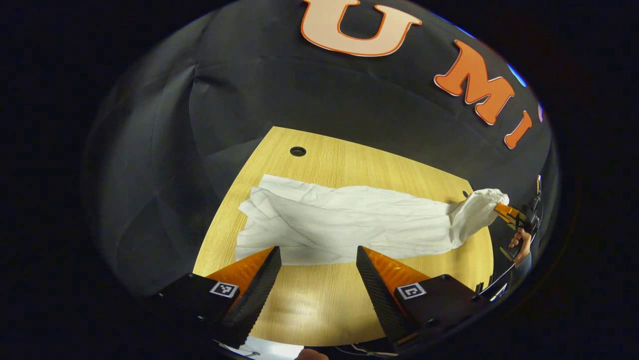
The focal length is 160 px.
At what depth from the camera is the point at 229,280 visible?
75 mm

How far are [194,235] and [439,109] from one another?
48.03 inches

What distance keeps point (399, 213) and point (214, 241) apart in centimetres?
51.2

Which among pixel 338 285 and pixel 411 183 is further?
pixel 411 183

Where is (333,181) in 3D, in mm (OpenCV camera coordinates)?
(46, -6, 496)

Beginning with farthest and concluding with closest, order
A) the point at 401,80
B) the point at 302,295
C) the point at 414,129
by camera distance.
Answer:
the point at 414,129 → the point at 401,80 → the point at 302,295

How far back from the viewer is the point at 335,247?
340mm

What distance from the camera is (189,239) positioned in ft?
1.811

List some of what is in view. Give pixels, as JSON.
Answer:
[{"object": "worktop", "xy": [319, 304]}]

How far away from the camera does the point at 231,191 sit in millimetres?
399

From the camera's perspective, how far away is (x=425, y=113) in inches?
16.43

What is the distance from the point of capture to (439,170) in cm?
69.0

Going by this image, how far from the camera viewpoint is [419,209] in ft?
1.497

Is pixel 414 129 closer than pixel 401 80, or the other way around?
pixel 401 80

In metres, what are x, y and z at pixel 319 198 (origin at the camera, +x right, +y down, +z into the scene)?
(0.003, 0.047, 0.425)

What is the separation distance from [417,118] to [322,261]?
1.915ft

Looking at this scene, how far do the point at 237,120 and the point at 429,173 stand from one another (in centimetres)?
89.9

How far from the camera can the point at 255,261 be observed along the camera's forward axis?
0.110 meters
